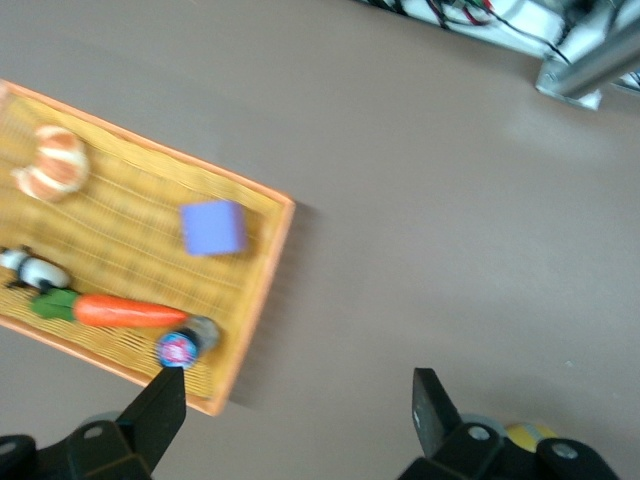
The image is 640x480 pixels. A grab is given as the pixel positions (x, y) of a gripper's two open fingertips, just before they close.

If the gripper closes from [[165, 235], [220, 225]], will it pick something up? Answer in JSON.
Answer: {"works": false, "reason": "finger_hits_object"}

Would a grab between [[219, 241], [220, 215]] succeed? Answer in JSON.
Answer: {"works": false, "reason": "too_narrow"}

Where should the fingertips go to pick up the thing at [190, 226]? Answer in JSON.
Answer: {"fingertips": [[211, 194], [221, 262]]}

